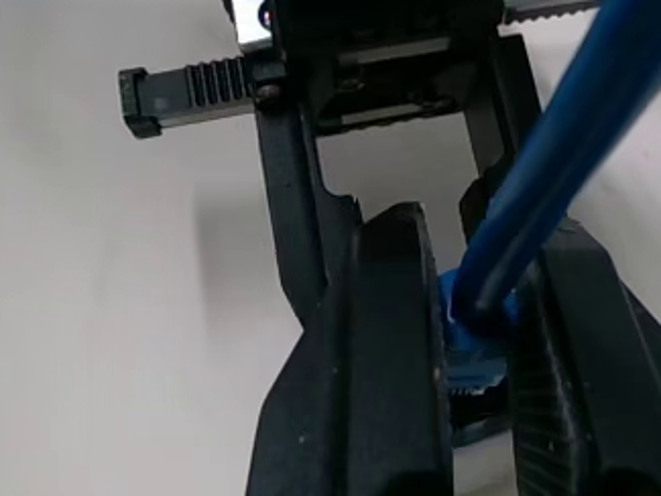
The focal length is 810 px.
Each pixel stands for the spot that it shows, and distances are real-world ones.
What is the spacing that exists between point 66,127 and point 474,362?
16.0 cm

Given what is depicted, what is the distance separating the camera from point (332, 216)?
0.433ft

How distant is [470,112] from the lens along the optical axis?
14.2 cm

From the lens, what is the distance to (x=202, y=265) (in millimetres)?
184

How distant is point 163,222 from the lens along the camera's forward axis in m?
0.192

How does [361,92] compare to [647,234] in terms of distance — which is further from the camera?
[647,234]

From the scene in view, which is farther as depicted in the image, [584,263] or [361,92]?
[361,92]

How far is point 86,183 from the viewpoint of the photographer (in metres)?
0.202

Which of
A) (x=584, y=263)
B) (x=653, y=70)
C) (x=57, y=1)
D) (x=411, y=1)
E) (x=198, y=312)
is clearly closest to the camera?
(x=653, y=70)

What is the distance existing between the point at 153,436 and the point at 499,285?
0.340 feet

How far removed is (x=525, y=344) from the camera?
78 mm

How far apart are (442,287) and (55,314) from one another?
12.0 centimetres

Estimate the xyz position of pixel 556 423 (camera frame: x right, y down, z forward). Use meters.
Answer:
(0.019, 0.014, 0.067)

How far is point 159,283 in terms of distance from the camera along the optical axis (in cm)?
18.2

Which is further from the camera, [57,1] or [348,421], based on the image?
[57,1]

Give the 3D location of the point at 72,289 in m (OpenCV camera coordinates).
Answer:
(-0.056, 0.009, 0.183)

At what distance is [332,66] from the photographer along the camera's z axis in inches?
4.91

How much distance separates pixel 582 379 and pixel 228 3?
92 millimetres

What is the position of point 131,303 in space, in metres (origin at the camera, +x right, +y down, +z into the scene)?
(-0.043, 0.012, 0.179)

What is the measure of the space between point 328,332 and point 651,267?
12.2 centimetres

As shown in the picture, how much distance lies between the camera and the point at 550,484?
0.069 meters

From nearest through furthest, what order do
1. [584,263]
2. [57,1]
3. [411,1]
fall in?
1. [584,263]
2. [411,1]
3. [57,1]

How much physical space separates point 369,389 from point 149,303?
0.120 metres
